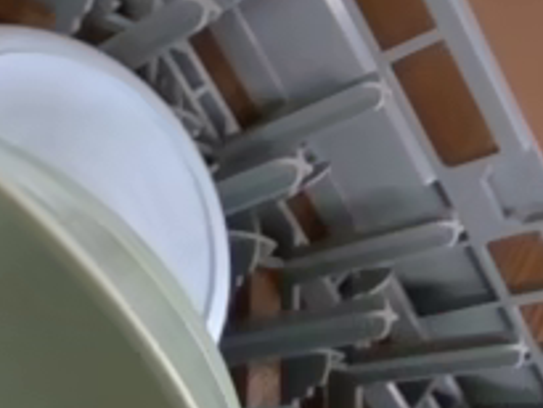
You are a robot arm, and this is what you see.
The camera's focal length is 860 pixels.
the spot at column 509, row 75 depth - 48.9 centimeters
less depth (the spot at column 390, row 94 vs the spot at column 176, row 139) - The spot at column 176, row 139
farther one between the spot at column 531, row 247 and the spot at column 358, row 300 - The spot at column 531, row 247
